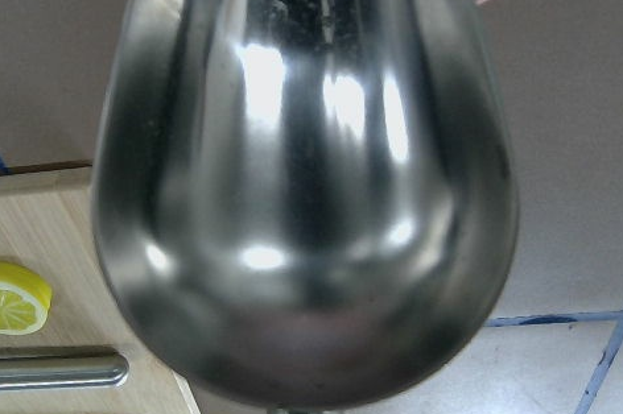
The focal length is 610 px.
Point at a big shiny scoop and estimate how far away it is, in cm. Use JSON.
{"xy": [305, 160], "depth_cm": 13.4}
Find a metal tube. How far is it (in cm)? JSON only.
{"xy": [0, 372], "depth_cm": 45.2}
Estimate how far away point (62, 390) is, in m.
0.501
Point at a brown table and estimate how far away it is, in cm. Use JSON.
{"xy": [566, 160], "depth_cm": 33.8}
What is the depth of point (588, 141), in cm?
32.8
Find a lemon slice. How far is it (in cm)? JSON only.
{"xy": [0, 297], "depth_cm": 38.9}
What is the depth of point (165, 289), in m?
0.124
